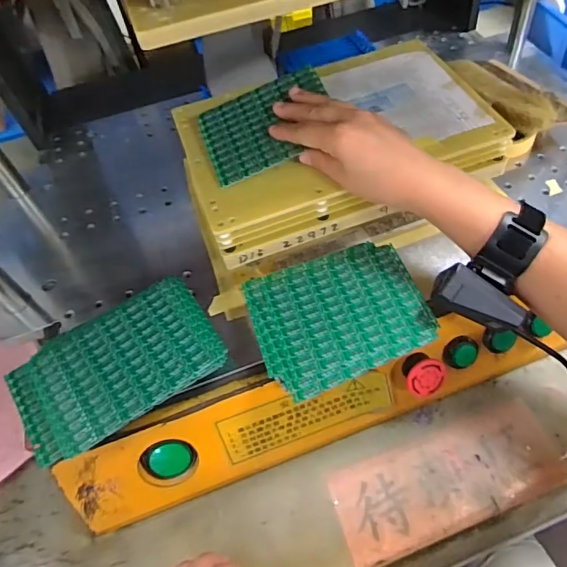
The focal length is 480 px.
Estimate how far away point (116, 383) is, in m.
0.384
